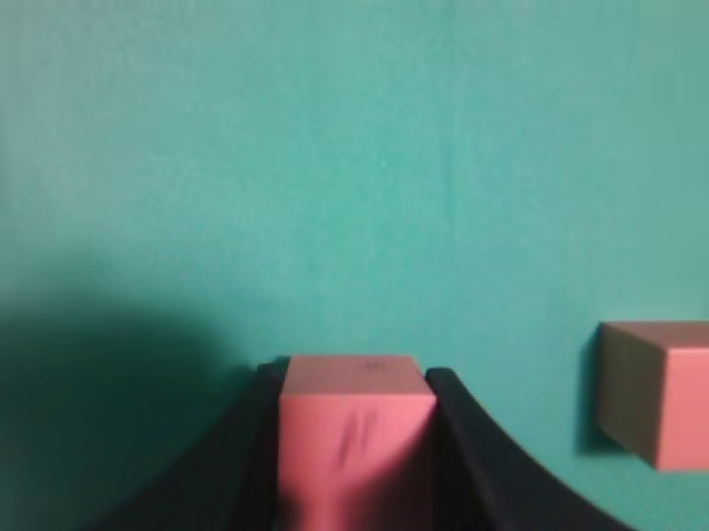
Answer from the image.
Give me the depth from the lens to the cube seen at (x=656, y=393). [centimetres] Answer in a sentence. Measured from the camera, the cube seen at (x=656, y=393) is 13.1 centimetres away.
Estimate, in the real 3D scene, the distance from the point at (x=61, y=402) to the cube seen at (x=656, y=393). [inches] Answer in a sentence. Going straight from the point at (x=61, y=402) to the cube seen at (x=656, y=393) covers 6.0 inches.
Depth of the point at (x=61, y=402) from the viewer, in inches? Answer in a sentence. The z-distance from the camera to the point at (x=61, y=402) is 5.8 inches.
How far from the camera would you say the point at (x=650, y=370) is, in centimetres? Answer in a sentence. The range from the camera to the point at (x=650, y=370) is 13.3 centimetres.
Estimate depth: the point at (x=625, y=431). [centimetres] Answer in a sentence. The distance from the camera to the point at (x=625, y=431) is 14.2 centimetres.
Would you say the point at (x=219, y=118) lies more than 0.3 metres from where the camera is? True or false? false
